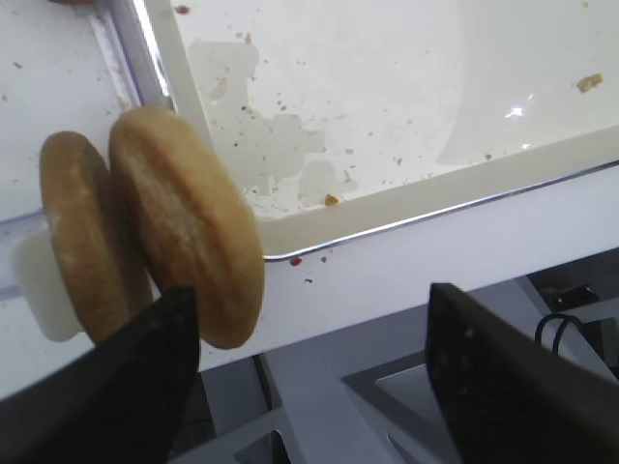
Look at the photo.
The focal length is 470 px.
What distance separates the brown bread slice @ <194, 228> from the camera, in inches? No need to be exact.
6 inches

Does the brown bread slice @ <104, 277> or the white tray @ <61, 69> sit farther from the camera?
The white tray

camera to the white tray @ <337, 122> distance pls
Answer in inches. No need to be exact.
9 inches

